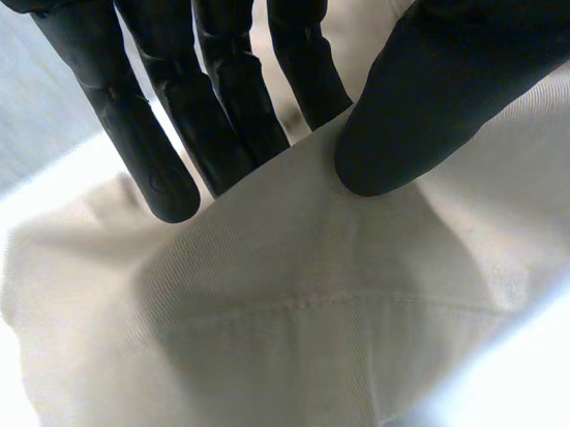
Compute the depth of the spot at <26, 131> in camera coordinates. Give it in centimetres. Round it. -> About 65 centimetres.
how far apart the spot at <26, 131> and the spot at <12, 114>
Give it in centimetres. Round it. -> About 3 centimetres.
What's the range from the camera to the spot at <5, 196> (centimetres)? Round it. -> About 66 centimetres.
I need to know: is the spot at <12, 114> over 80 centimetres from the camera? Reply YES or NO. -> NO.
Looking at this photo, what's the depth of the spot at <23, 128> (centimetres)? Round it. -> About 65 centimetres.
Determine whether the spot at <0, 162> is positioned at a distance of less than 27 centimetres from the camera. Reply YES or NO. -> NO.
